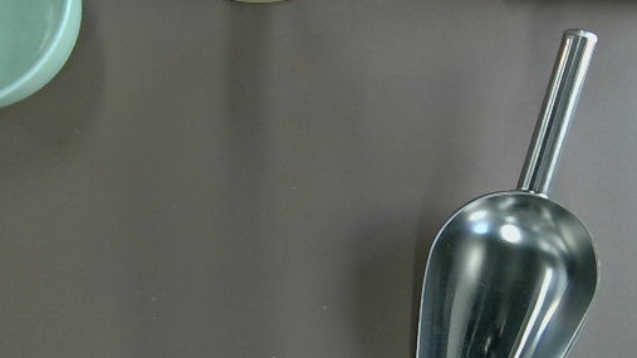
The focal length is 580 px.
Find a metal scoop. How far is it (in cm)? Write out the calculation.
Position in the image: (510, 283)
Edges: (456, 213), (590, 240)
Size in pixels = √((590 − 456)² + (240 − 213)²) = 137 px
Real size ≈ 7.8 cm
Distance = focal length × real size ÷ size in pixels = 580 × 7.8 ÷ 137 = 33.0 cm
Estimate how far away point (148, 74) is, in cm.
37.0
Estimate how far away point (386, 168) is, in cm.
37.1
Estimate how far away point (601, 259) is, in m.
0.37
